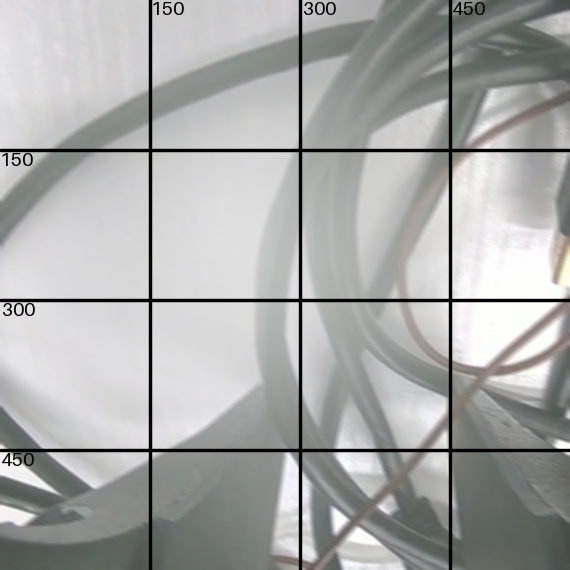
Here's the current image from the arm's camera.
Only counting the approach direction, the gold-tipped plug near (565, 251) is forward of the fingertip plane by 10 mm.
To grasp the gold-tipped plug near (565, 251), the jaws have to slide right.
